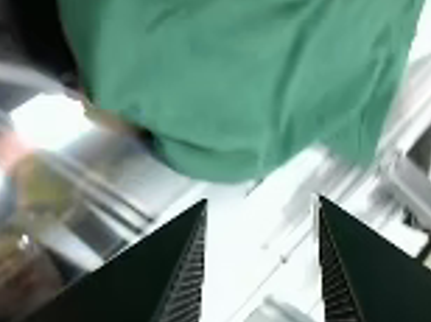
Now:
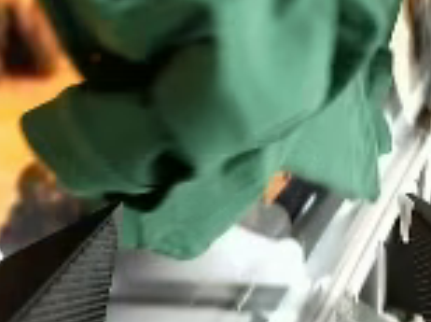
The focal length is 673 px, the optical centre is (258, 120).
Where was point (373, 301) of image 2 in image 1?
[426, 159]
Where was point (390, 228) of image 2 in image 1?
out of view
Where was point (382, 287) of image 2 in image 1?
out of view
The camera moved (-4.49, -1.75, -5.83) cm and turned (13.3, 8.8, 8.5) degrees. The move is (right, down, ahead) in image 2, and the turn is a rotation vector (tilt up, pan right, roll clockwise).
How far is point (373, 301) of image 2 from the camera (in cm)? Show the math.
In image 1: (426, 159)
Lens distortion: small
Corrected for the turn = (426, 159) rotated by (-13.3, -8.8, -8.5) degrees = (339, 299)
Shift in x = 339 - 373 = -34 px
Pixels from centre = 339 - 258 = 81 px
Depth = (focal length * move right - pixels from centre * move ahead) / shift = (673 * (-4.49) - 81 * (-5.83)) / (-34) = (-3021.77 - (-472.23)) / (-34) = -2549.54 / (-34) = 75.0 cm
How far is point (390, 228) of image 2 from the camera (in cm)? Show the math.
In image 1: out of view, so can't triangulate
Depth: about 74.9 cm
